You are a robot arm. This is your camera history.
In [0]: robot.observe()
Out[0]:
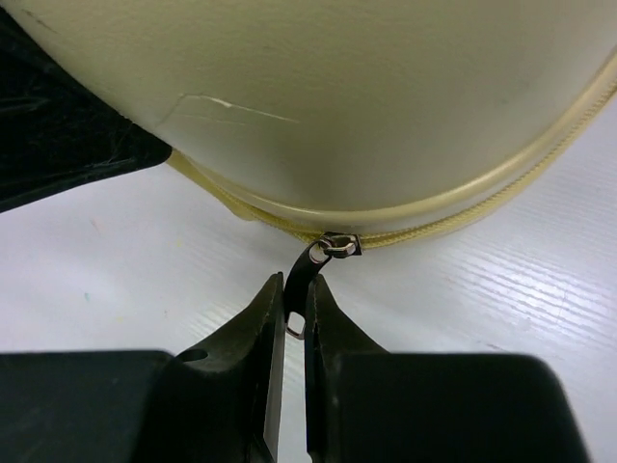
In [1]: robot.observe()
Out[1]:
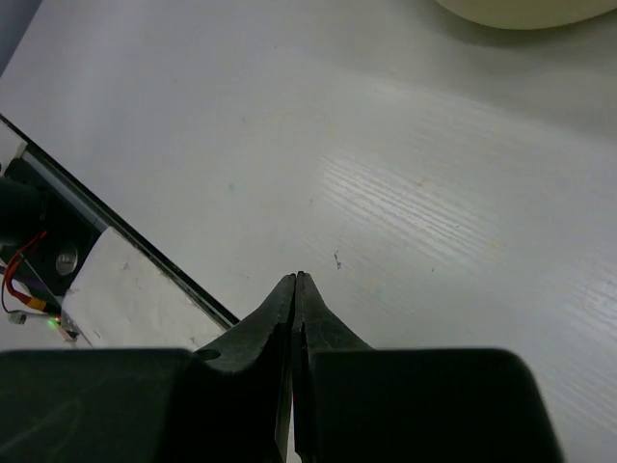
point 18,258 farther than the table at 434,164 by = 15.2cm
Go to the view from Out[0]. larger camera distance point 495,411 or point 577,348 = point 577,348
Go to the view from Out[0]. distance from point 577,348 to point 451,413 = 21.5cm
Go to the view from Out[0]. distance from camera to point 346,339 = 8.5cm
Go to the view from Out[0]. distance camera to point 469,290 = 21.6cm
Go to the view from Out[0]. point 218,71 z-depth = 7.3cm
